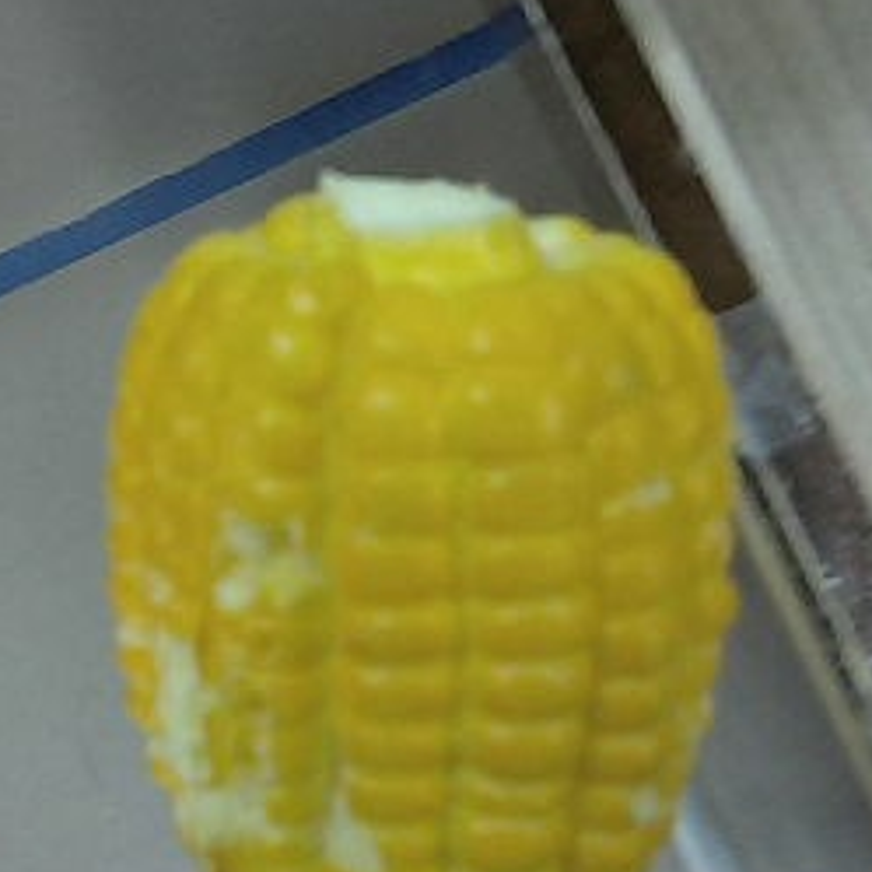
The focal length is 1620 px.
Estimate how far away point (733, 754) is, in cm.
41.3
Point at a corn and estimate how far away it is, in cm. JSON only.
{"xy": [425, 446], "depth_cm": 11.1}
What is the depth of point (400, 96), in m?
0.40
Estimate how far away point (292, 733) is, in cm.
11.9
